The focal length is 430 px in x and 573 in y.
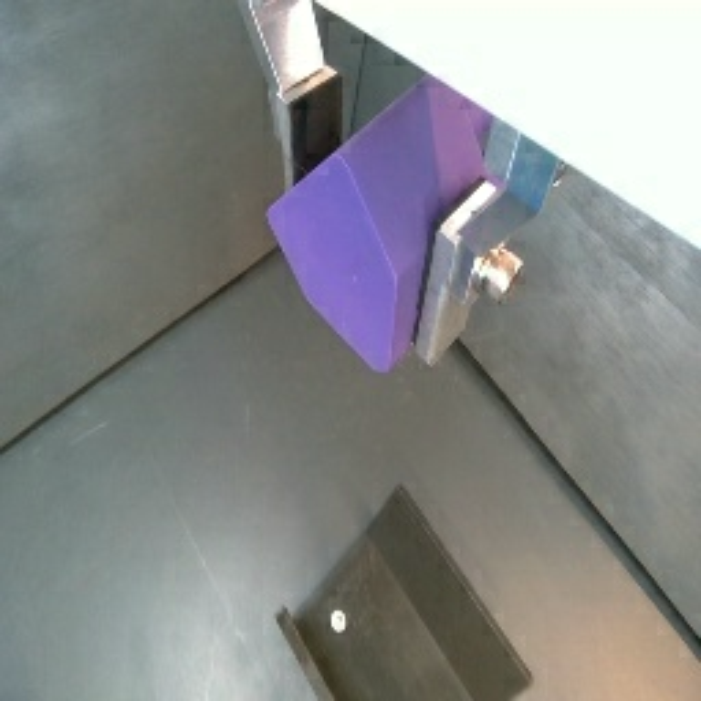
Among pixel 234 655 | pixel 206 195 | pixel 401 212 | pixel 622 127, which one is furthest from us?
pixel 206 195

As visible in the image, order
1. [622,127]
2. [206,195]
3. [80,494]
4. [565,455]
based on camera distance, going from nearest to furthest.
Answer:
[622,127] → [80,494] → [565,455] → [206,195]

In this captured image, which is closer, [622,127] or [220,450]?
[622,127]

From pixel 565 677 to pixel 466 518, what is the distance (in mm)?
101

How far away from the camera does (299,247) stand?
0.148 meters

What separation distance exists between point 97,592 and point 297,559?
0.139 m

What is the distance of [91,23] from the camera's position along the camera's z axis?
0.307 metres

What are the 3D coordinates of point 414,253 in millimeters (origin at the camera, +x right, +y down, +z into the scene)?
(19, -20, 113)

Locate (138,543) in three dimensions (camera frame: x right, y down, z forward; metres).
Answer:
(-0.148, 0.104, 0.309)

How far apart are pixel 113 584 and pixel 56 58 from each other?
11.07 inches

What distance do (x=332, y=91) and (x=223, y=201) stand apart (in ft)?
0.821

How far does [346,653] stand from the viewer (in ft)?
0.938

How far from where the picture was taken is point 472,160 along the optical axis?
0.409 feet

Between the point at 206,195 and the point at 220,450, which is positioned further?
the point at 206,195

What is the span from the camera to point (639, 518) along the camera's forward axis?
319mm

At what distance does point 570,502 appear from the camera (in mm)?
343

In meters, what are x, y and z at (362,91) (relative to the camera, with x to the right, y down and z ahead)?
(0.020, -0.194, 0.422)

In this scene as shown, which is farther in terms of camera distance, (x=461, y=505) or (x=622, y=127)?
(x=461, y=505)

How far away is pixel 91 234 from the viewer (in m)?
0.329

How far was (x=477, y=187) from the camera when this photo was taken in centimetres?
11.5

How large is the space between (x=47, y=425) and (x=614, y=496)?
0.445m

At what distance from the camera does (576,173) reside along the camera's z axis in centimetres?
33.5

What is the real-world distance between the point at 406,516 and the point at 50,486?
0.870 ft
